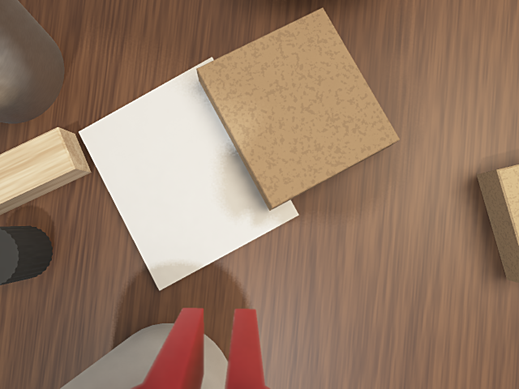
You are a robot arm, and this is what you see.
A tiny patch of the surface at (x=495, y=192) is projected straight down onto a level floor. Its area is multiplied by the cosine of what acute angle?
~90 deg
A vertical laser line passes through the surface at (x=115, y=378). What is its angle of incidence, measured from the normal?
~90 deg
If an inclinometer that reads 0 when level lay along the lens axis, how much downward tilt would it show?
~85 deg
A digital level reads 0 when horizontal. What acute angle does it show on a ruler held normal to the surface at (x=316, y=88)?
~82 deg
